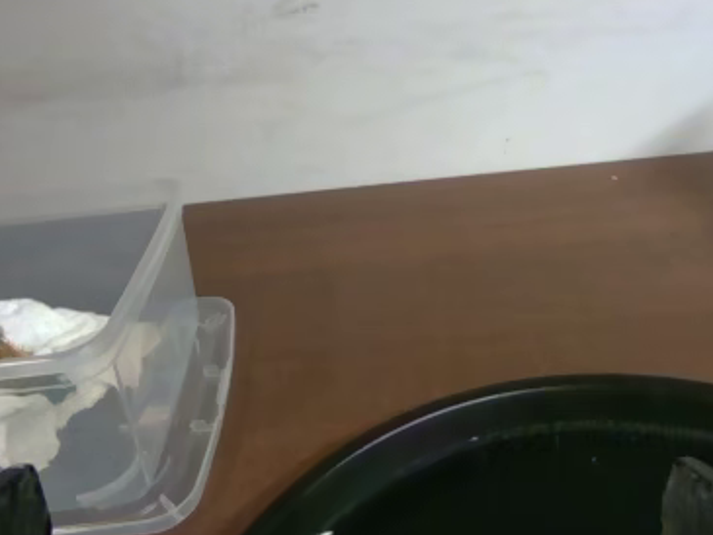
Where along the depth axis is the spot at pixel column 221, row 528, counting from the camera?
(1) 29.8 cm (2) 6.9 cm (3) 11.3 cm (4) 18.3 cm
1
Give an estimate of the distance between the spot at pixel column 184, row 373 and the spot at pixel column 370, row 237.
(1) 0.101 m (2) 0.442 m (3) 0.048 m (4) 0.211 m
4
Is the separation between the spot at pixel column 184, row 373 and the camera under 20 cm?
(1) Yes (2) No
2
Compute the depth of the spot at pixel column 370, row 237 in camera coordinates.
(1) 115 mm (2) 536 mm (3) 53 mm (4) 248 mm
2
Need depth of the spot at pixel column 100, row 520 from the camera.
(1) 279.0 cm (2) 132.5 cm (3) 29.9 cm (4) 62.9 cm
3
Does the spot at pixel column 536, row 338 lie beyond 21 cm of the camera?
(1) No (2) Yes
2
